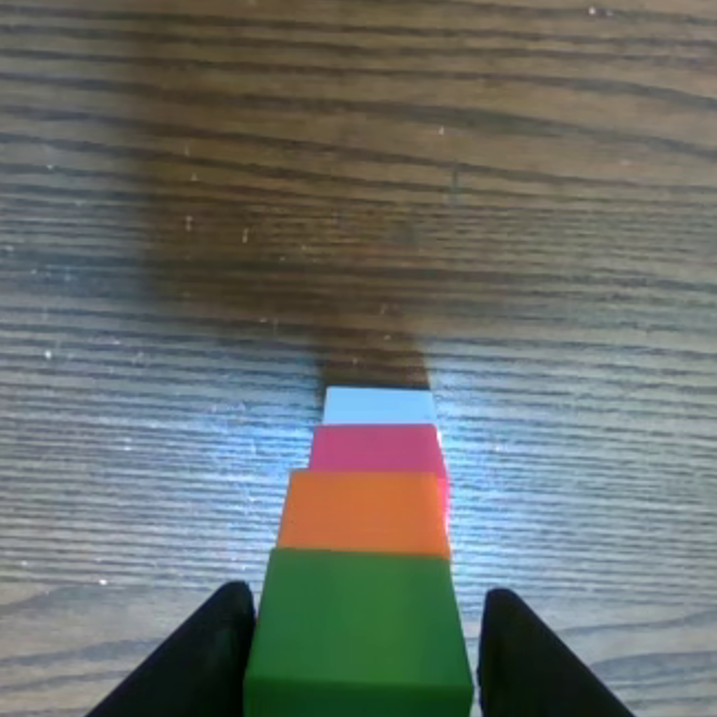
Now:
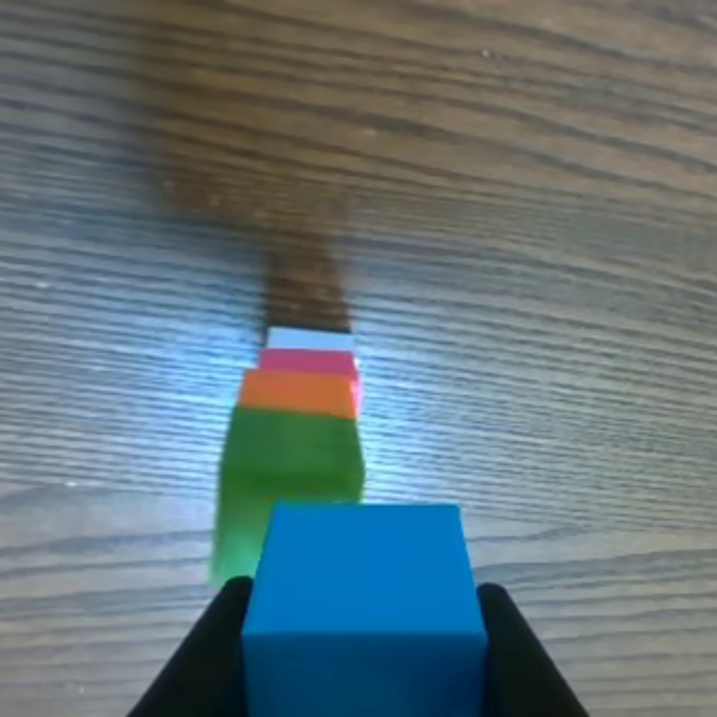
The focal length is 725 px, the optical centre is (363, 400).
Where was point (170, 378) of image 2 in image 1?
[212, 455]
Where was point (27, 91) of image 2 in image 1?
[7, 120]
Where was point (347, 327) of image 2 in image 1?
[424, 382]
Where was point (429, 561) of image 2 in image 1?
moved
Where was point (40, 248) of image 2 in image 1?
[41, 310]
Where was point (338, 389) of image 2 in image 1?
[419, 501]
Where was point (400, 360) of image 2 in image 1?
[495, 419]
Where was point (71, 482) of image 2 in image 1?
[104, 579]
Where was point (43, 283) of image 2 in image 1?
[48, 352]
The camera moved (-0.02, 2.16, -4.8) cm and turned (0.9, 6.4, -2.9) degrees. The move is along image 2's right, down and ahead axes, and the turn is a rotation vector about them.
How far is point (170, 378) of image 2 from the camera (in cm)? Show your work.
Match in image 1: (212, 455)
Lens distortion: small
Without the rotation = (212, 455) rotated by (-0.9, -6.4, 2.9) degrees = (122, 458)
Shift in y = 458 - 378 = 80 px
Pixels from centre = 458 - 400 = 58 px
Depth = (focal length * move down - pixels from centre * move ahead) / shift = (725 * 2.16 - 58 * (-4.8)) / 80 = (1566 - (-278.4)) / 80 = 1844.4 / 80 = 23.1 cm
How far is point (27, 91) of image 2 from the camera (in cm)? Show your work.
Match in image 1: (7, 120)
Lens distortion: small
Without the rotation = (7, 120) rotated by (-0.9, -6.4, 2.9) degrees = (-81, 95)
Shift in x = -81 - 27 = -108 px
Pixels from centre = -81 - 363 = -444 px
Depth = (focal length * move right - pixels from centre * move ahead) / shift = (725 * (-0.02) - (-444) * (-4.8)) / (-108) = (-14.5 - 2131.2) / (-108) = -2145.7 / (-108) = 19.9 cm
